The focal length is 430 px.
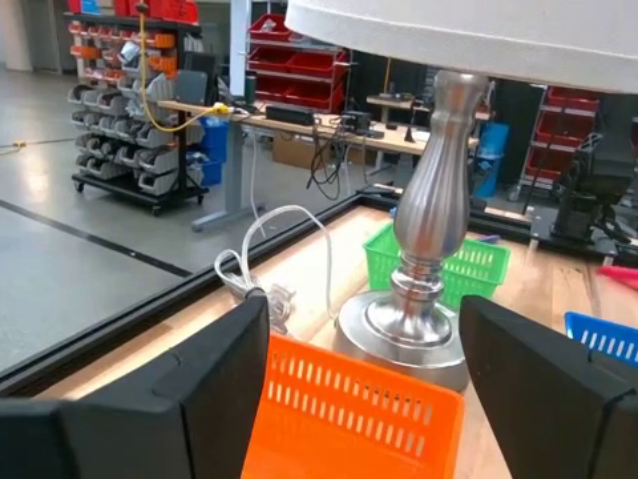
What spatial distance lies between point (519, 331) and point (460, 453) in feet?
0.85

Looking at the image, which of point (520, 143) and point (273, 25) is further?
point (273, 25)

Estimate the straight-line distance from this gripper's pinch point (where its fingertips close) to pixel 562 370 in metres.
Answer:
0.05

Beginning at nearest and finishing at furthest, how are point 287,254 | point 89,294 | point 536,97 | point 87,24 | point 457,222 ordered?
point 457,222 < point 287,254 < point 89,294 < point 87,24 < point 536,97

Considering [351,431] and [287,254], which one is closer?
[351,431]

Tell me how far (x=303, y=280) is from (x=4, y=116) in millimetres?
4822

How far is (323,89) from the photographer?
4798 mm

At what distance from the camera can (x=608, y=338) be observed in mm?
366

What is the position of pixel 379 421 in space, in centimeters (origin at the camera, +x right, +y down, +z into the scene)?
(4.1, 12.3, 28.9)

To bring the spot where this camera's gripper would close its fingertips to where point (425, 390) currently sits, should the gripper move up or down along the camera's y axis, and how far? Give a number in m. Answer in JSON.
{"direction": "down", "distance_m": 0.076}

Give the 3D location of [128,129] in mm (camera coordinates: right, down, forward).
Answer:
(-1174, -675, 2673)

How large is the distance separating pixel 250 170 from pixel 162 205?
33.70 inches

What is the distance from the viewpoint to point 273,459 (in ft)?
0.93

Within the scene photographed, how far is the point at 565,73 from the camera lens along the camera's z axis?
190 millimetres

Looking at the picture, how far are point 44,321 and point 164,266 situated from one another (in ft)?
1.88

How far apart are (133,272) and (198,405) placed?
211.2cm

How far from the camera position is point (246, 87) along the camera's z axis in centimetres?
242.0

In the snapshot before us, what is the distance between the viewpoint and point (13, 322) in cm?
157.5

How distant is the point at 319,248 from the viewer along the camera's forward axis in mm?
596

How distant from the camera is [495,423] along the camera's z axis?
0.09 meters

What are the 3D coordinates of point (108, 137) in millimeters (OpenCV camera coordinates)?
(-1375, -664, 2834)

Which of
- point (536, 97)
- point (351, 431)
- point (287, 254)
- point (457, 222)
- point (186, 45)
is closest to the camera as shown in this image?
point (351, 431)

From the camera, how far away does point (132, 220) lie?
254.7 cm

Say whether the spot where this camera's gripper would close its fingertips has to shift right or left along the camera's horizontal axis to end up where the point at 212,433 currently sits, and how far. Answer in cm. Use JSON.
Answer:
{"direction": "left", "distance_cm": 3.0}

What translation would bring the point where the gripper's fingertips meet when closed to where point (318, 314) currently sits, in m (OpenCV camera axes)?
(-0.013, 0.058, 0.338)

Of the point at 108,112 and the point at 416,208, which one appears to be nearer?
the point at 416,208

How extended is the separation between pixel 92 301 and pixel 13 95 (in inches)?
174.29
